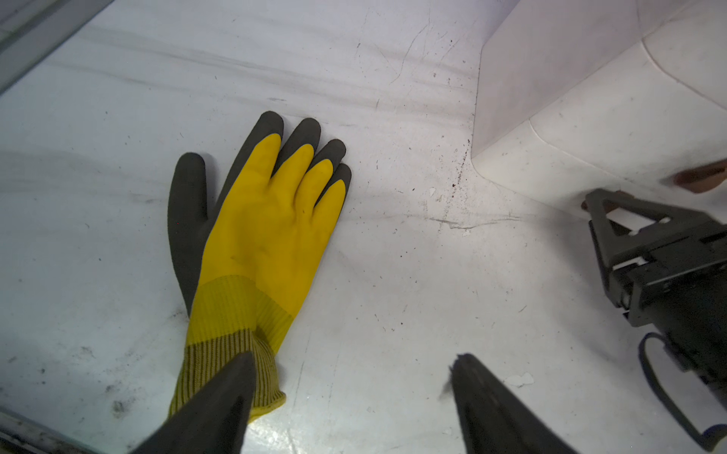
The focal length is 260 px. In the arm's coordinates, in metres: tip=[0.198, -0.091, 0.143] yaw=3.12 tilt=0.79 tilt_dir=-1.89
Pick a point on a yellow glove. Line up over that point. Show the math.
Yellow glove: at (246, 256)
Going straight down, the gripper lands at: (315, 331)
Offset right in the image ~ -0.056 m
Offset up in the image ~ 0.053 m
Image right, in the arm's axes = (cos(yaw), sin(yaw)) = (cos(3.12), sin(3.12)) = (-1.000, 0.022)
Image up, in the arm's axes = (-sin(yaw), cos(yaw)) = (-0.022, -1.000)
Move = offset right * image right + offset up * image up = -0.056 * (-1.000, 0.022) + 0.053 * (-0.022, -1.000) = (0.055, -0.054) m
Target = tip + move = (0.198, -0.091) + (0.055, -0.054) = (0.253, -0.145) m
Length of the move = sqrt(0.055**2 + (-0.054)**2) = 0.077 m
Lined up before moving (within 0.02 m)? 0.077 >= 0.02, so no
